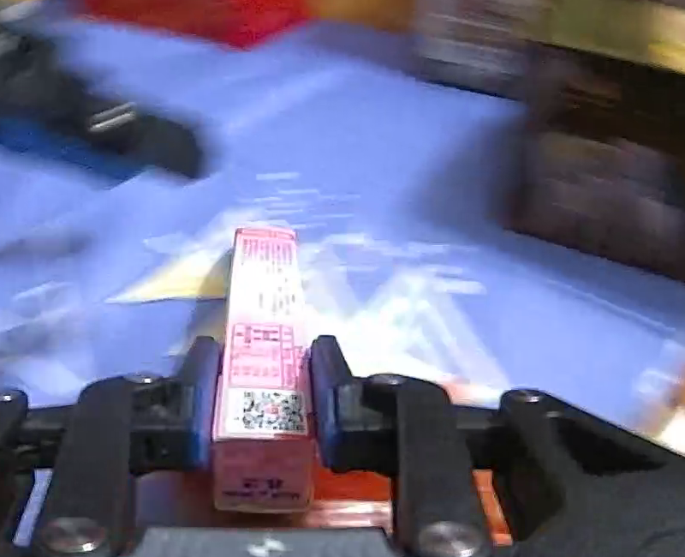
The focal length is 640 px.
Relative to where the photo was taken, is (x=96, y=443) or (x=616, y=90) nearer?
(x=96, y=443)

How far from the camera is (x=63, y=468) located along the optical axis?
7.0 cm

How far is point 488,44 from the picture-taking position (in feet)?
1.221

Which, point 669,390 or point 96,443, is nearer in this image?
point 96,443

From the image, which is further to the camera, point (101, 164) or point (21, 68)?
point (101, 164)

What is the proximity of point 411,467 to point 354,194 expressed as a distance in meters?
0.212

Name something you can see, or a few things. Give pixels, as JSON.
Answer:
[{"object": "long pink snack box", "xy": [266, 326]}]

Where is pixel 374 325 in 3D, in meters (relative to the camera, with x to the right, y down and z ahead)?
(0.011, 0.016, 0.220)

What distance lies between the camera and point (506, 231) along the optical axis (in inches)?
10.21

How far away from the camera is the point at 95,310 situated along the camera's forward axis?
0.732 ft

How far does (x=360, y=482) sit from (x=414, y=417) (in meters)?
0.076

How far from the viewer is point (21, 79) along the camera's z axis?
118 mm

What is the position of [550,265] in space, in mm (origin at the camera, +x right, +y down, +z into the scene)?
(82, -4, 242)

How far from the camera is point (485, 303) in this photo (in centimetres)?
22.5

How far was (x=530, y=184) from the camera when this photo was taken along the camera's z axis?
25.6cm

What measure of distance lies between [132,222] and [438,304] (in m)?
0.133

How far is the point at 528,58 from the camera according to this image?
228 mm

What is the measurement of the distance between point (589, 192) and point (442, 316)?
0.083 m
